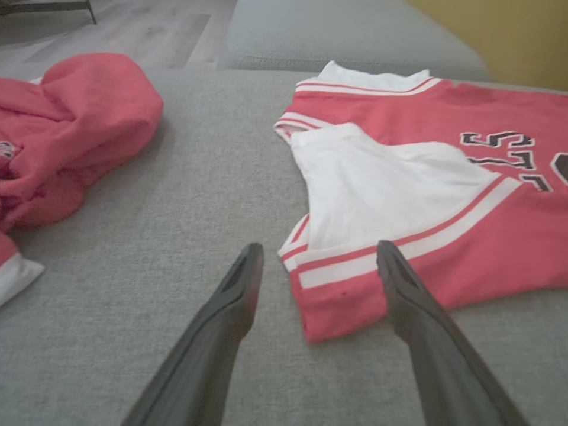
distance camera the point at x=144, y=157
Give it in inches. 8.8 in.
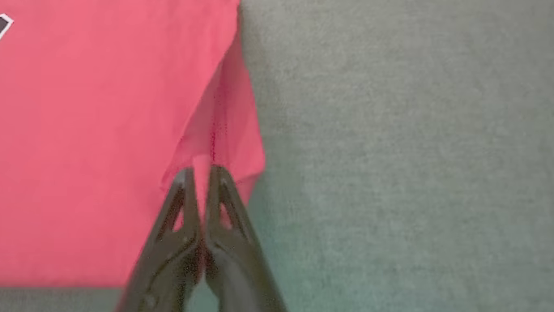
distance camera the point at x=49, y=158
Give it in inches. 6.7 in.
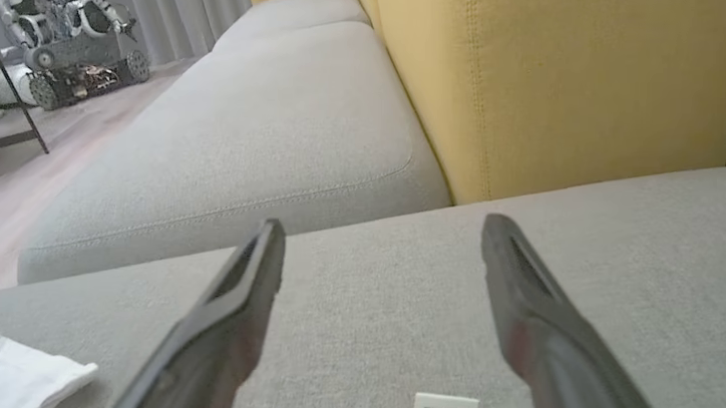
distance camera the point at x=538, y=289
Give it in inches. 3.5 in.
